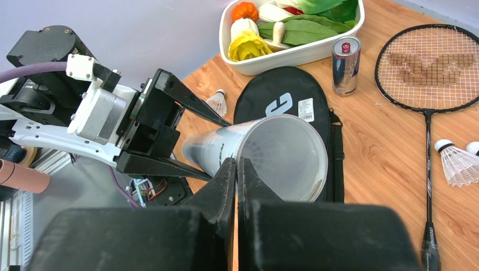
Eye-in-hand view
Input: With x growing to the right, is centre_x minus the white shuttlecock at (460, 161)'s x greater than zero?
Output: no
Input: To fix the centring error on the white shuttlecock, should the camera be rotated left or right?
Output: right
